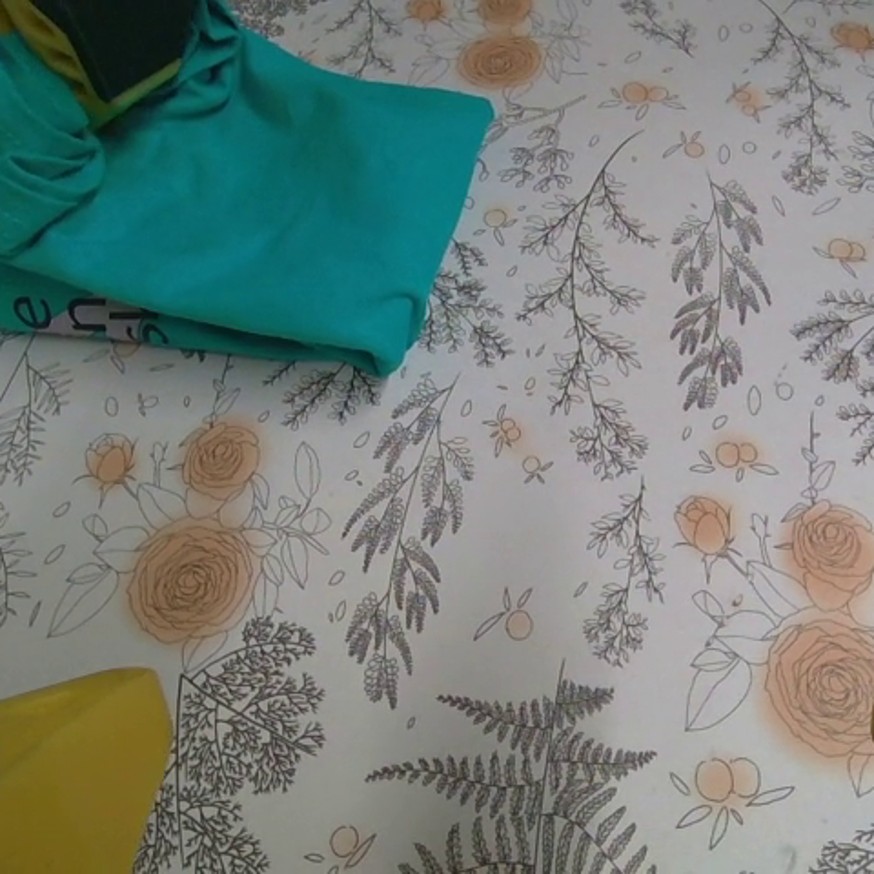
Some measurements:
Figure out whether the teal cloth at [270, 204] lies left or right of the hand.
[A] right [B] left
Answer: [B] left
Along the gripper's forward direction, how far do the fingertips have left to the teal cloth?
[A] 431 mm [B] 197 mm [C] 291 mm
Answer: [B] 197 mm
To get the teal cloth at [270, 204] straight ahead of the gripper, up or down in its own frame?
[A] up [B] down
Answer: [A] up
